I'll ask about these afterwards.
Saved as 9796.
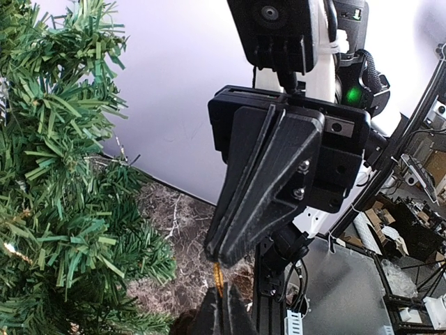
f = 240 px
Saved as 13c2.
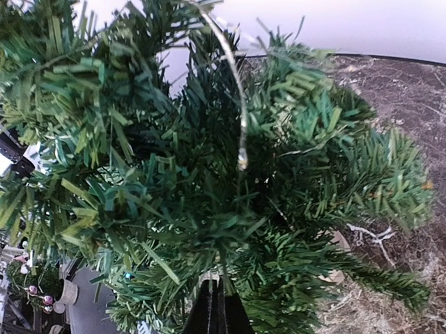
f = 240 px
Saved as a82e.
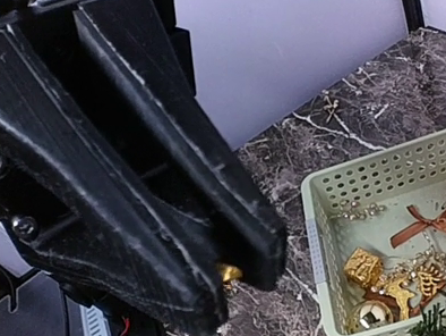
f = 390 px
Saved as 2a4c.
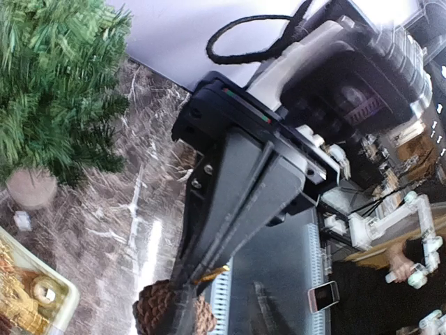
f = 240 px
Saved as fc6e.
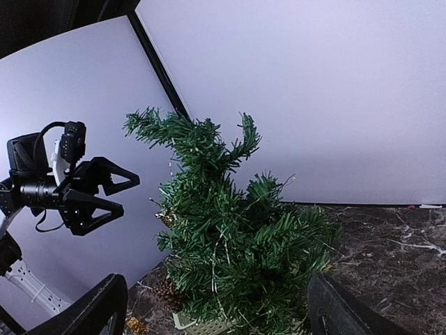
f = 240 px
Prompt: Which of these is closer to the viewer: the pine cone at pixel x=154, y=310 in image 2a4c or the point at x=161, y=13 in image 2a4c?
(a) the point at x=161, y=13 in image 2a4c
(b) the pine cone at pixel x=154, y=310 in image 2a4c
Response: b

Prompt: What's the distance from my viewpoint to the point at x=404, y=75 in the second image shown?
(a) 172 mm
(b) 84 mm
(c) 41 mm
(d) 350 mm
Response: d

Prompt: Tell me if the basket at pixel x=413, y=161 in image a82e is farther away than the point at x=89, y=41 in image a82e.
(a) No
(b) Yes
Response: b

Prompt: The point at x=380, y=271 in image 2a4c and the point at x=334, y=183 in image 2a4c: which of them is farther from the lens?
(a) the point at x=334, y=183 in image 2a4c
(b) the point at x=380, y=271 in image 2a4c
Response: b

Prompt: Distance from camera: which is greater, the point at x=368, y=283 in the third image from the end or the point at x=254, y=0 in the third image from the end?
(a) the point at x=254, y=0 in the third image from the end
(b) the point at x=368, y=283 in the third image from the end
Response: a

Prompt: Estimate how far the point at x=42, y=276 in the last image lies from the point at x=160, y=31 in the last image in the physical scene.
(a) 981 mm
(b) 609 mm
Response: a

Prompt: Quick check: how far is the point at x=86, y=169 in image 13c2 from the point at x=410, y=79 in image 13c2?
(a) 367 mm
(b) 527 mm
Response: b

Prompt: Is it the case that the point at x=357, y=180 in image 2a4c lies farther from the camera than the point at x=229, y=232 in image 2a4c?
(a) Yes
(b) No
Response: a

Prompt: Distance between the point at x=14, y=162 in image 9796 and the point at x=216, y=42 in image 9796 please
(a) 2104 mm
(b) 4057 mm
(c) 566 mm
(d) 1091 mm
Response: c

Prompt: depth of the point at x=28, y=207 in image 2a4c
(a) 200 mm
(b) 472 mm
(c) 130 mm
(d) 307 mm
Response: d

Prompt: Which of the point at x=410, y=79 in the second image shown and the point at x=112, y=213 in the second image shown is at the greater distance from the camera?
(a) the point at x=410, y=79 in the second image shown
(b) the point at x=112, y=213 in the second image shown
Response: a

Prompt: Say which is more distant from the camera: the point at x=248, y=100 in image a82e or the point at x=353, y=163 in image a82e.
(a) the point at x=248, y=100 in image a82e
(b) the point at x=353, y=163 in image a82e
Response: a

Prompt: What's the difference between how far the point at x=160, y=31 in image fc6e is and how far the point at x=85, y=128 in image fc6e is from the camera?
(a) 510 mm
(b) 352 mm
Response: a

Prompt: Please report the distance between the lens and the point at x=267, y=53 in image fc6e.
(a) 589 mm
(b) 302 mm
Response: a

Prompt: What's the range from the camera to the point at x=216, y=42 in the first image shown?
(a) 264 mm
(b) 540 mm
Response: b

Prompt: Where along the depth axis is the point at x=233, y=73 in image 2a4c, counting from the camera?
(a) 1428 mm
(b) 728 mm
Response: b

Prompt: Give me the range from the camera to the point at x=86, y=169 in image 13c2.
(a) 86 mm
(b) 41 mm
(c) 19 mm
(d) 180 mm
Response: a

